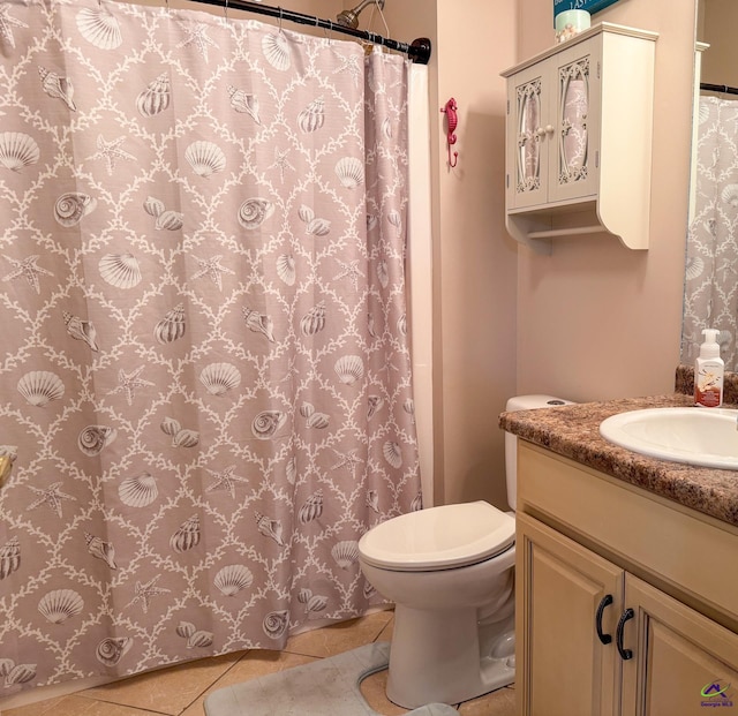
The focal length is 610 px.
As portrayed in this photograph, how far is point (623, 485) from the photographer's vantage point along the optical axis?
3.46ft

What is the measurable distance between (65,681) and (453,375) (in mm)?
1542

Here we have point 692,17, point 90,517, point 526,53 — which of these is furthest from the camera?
point 526,53

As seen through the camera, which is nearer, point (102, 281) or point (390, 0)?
point (102, 281)

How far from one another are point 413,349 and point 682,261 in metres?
0.88

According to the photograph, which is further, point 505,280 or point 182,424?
point 505,280

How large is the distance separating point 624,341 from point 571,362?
0.79 ft

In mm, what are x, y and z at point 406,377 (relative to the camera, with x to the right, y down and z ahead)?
(128, 67, 2088)

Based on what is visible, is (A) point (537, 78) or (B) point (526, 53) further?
(B) point (526, 53)

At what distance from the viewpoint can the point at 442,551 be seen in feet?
5.32

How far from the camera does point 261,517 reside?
1.92 meters

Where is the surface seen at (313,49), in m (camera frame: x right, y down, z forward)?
(-0.17, -0.94, 1.86)

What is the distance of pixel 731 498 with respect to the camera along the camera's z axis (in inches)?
33.5

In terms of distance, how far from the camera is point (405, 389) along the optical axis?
209 centimetres

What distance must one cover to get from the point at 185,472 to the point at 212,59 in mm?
1197

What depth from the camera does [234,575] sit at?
6.31 ft

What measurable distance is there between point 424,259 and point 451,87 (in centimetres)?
58

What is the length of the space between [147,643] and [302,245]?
131cm

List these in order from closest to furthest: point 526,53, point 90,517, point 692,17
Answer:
1. point 692,17
2. point 90,517
3. point 526,53

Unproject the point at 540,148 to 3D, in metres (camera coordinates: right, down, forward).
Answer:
(0.50, -0.61, 1.77)

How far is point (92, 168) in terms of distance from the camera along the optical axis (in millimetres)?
1634

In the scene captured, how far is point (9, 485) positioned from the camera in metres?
1.67

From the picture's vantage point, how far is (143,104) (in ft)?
5.51
